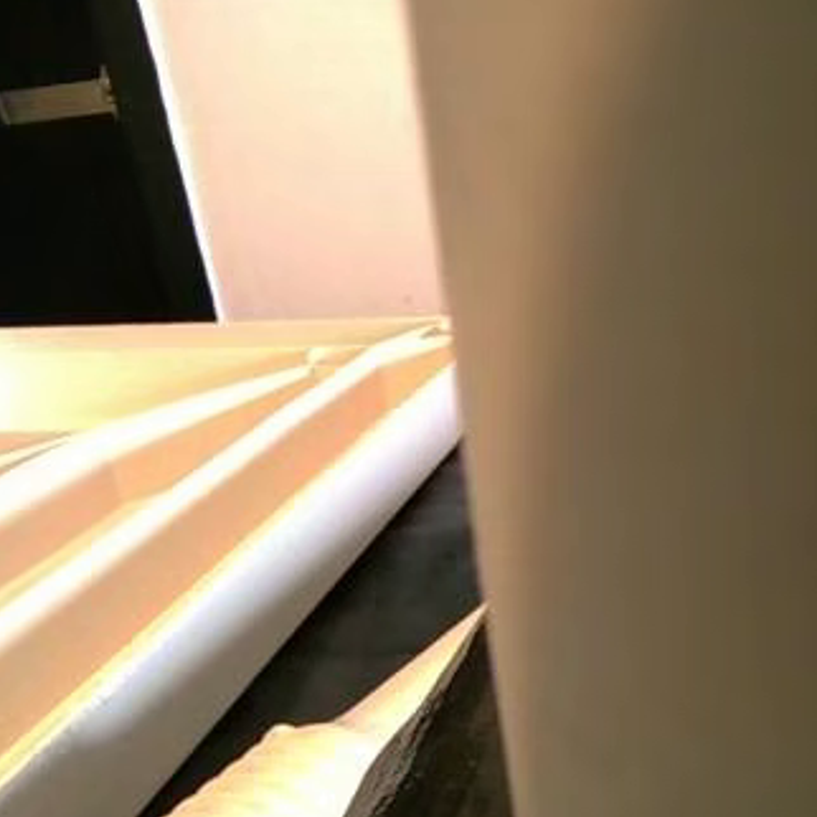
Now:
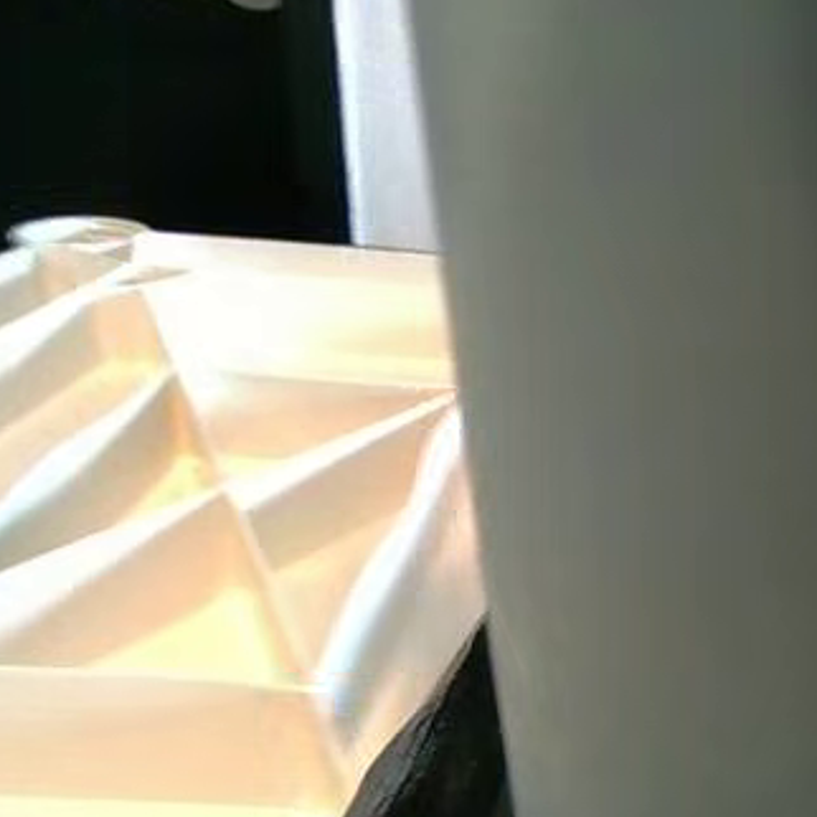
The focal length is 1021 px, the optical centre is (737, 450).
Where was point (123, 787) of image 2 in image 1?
out of view
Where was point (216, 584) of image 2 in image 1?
out of view
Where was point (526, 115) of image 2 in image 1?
out of view
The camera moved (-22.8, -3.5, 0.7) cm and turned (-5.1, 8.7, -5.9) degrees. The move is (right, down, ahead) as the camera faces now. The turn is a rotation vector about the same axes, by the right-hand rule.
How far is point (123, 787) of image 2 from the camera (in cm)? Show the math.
In image 1: out of view, so can't triangulate
Depth: about 21.4 cm
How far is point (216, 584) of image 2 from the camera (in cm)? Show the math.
In image 1: out of view, so can't triangulate
Depth: about 27.3 cm
